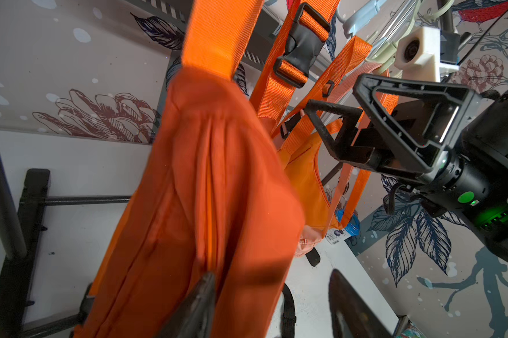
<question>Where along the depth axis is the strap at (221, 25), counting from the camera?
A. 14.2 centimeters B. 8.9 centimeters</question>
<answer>A.</answer>
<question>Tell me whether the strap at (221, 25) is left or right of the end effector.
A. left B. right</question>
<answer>A.</answer>
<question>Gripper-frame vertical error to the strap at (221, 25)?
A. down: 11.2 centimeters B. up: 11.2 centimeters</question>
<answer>B.</answer>
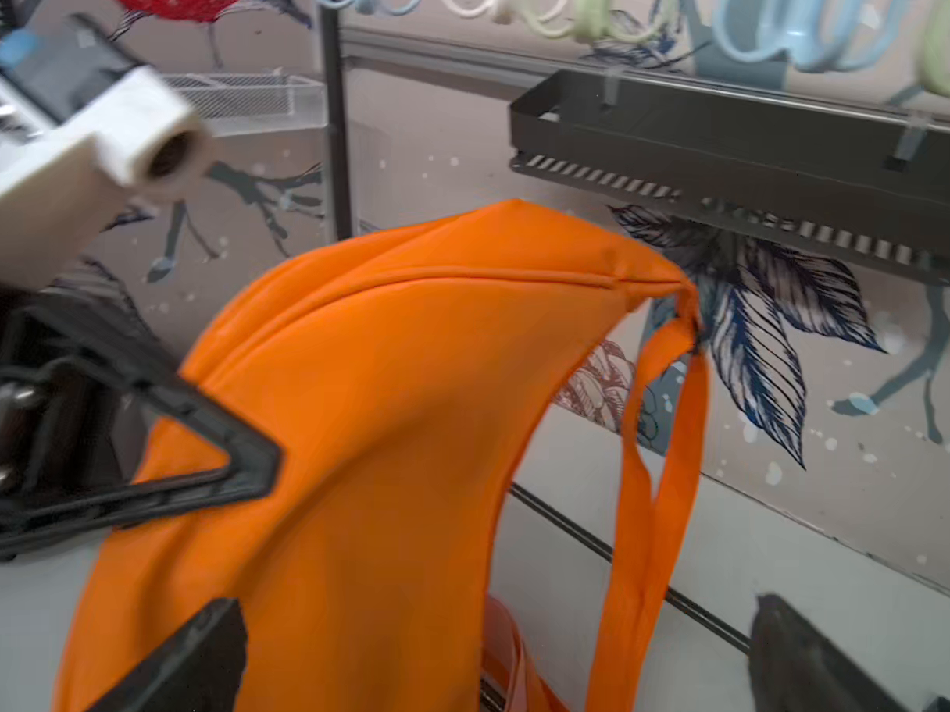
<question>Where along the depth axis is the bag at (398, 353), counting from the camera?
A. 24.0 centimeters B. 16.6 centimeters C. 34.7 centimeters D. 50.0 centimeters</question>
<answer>B.</answer>
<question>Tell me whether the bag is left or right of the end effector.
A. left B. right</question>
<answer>A.</answer>
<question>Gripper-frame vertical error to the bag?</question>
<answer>Up: 0.6 centimeters</answer>
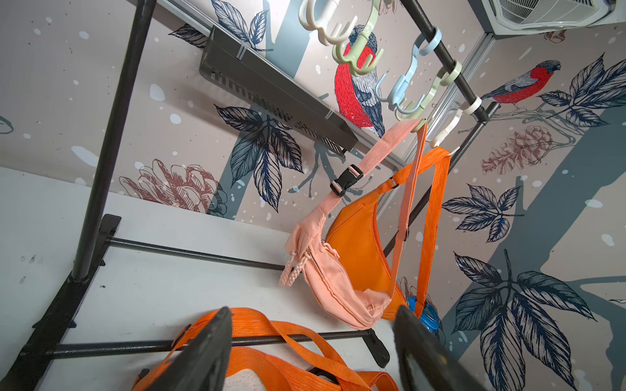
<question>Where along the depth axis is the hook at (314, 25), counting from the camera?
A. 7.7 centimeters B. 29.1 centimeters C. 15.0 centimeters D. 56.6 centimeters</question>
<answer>B.</answer>
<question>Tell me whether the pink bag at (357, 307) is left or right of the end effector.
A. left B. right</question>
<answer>B.</answer>
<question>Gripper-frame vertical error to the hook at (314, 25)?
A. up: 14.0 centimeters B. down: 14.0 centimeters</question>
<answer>A.</answer>
